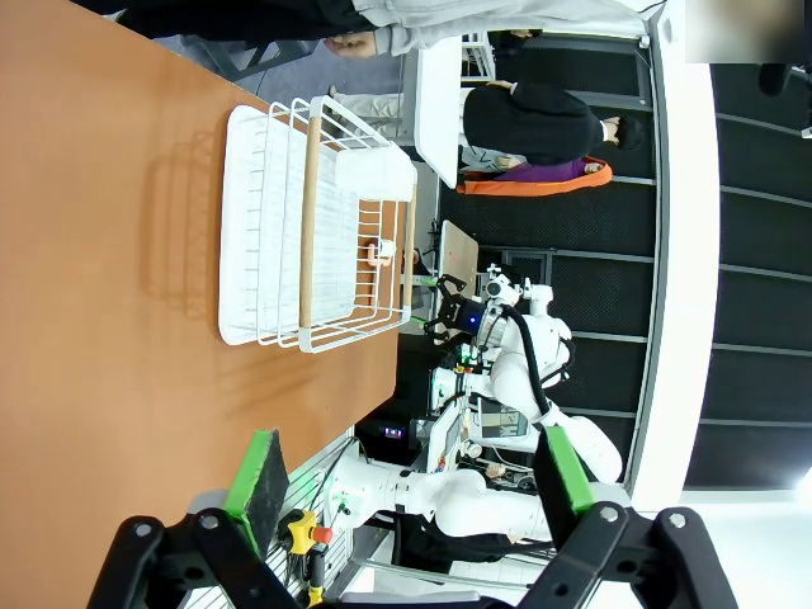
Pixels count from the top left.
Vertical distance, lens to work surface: 383 millimeters
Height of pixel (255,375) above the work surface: 0 millimeters
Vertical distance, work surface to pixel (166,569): 297 millimeters
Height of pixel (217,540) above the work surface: 311 millimeters
